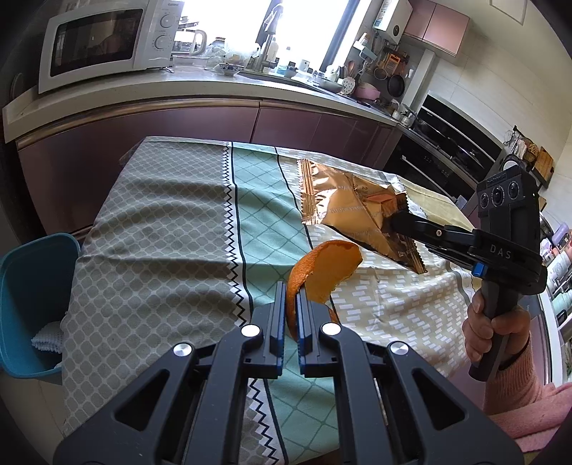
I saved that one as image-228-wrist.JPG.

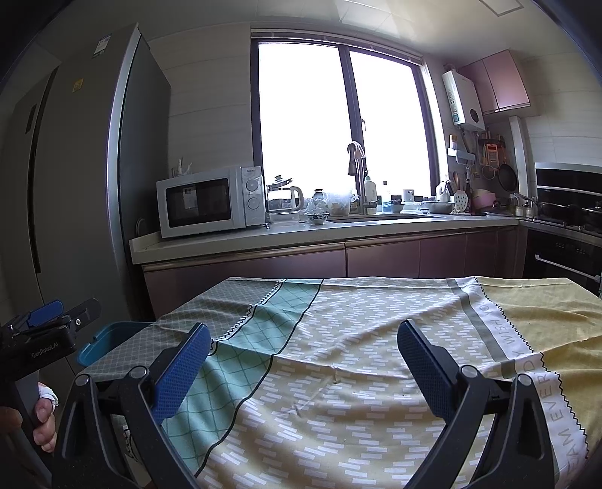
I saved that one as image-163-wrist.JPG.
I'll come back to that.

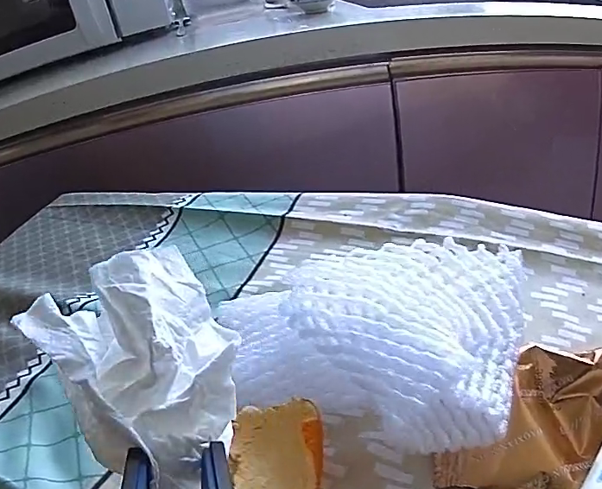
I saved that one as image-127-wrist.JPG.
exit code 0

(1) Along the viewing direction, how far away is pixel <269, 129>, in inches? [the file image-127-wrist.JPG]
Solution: Judging by eye, pixel <269, 129> is 25.3 inches from the camera.
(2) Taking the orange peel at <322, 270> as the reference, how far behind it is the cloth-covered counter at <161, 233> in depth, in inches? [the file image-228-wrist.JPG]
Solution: The front-to-back separation from the orange peel at <322, 270> back to the cloth-covered counter at <161, 233> is 2.7 inches.
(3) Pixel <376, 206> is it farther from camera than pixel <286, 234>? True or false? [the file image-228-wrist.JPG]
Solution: False
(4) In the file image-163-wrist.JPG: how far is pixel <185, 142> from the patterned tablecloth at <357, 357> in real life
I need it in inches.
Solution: In the real scene, the patterned tablecloth at <357, 357> and pixel <185, 142> are separated by 53.1 inches, point to point.
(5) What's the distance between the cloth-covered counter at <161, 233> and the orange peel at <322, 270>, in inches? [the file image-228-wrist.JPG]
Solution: As the crow flies, the cloth-covered counter at <161, 233> to the orange peel at <322, 270> is 6.5 inches.
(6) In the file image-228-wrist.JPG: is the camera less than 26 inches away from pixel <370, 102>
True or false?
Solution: False
